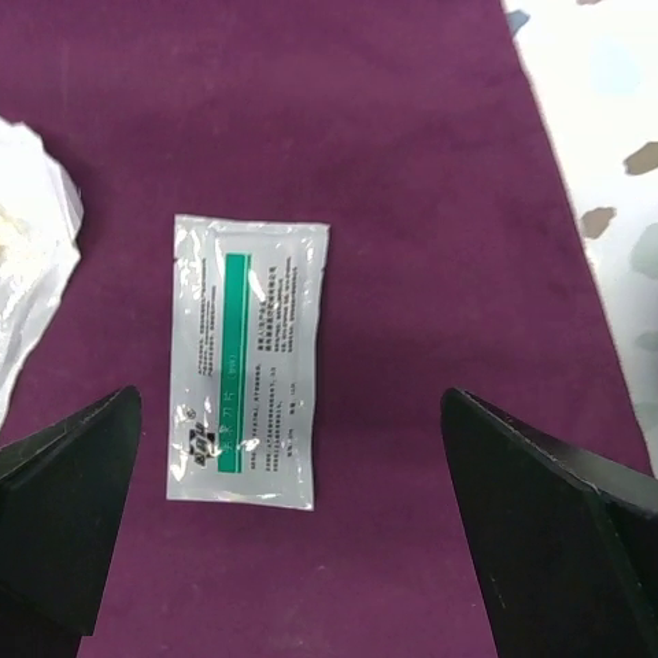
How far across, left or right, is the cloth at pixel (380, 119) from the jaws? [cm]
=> 2.6 centimeters right
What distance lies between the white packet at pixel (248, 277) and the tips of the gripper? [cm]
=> about 4.3 centimeters
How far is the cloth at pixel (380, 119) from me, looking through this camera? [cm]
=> about 15.7 centimeters
